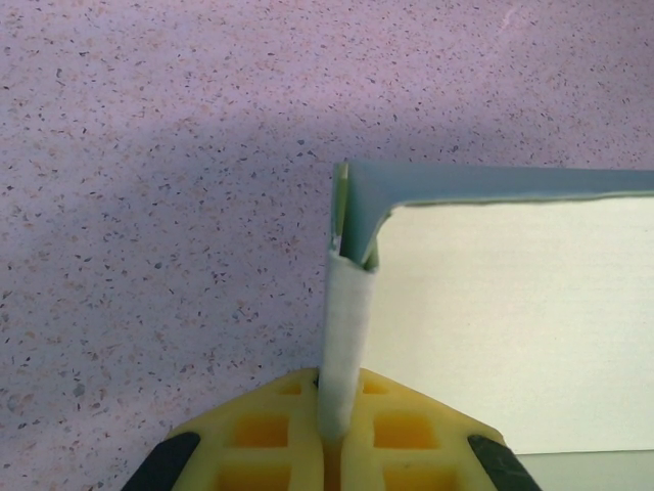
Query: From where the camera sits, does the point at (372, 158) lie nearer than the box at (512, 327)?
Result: No
